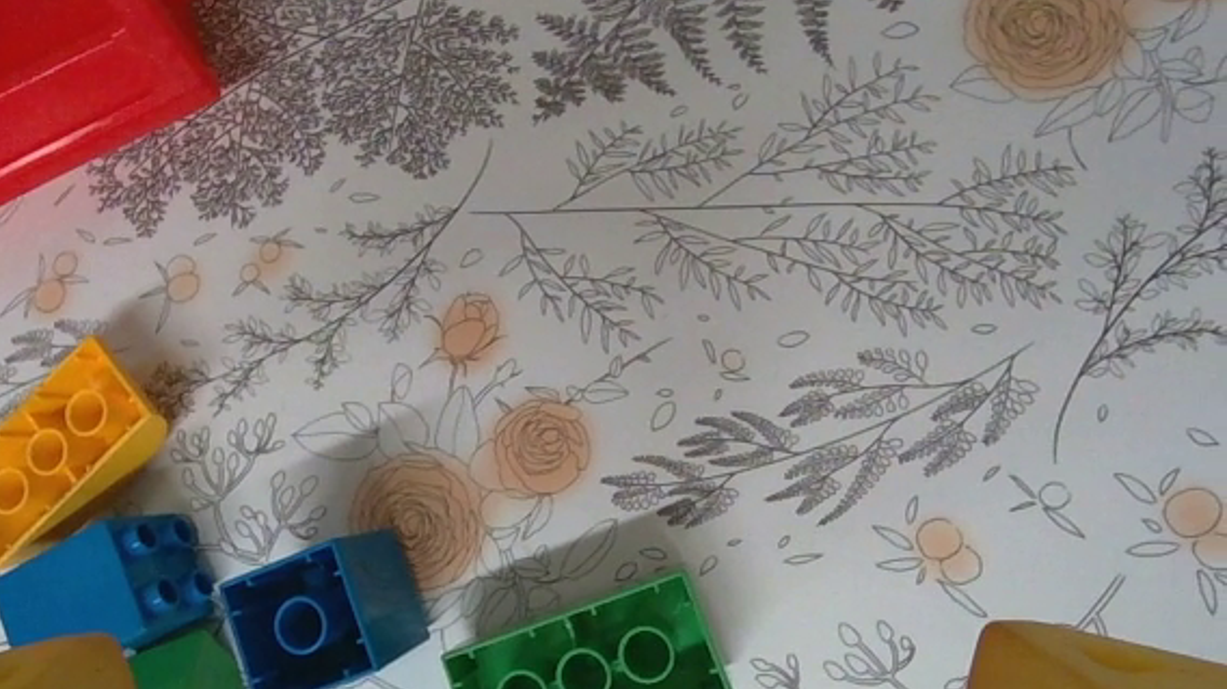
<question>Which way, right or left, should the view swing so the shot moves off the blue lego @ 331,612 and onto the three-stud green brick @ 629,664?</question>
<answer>Right.</answer>
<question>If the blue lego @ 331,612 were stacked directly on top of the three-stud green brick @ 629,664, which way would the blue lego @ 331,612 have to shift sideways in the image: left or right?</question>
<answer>Right.</answer>
